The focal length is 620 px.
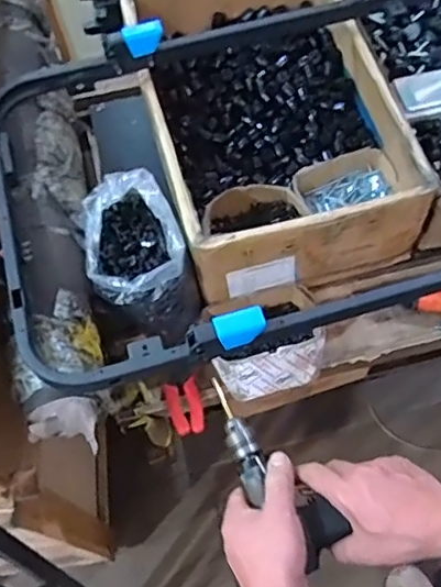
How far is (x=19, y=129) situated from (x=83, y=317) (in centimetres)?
29.7

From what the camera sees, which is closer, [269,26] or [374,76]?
[374,76]

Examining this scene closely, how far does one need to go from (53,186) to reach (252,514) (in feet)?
1.706

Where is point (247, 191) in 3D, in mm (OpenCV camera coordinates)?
(44, -159, 982)

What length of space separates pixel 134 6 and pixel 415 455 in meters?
1.202

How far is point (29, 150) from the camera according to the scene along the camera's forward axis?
88.1 cm

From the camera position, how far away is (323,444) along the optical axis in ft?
5.344

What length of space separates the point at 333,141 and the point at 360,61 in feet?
0.420

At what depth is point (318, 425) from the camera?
1.622 m

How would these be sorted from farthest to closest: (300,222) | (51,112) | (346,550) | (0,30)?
(0,30), (51,112), (300,222), (346,550)

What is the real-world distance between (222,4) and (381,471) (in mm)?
877

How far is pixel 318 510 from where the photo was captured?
612 mm

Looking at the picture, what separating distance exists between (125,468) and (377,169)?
2.975ft

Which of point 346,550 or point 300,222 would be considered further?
point 300,222

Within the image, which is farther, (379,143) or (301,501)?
(379,143)

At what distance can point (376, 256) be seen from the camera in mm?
918

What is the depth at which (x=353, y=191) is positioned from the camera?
1008 mm

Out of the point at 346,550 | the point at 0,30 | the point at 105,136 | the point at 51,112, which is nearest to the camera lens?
the point at 346,550

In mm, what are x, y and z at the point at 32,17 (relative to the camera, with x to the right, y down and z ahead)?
(-306, -452, 1061)

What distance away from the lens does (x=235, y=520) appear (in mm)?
602

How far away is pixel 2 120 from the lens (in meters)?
0.884

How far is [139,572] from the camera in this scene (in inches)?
55.59

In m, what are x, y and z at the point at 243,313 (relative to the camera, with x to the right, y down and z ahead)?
(0.025, 0.022, 0.668)
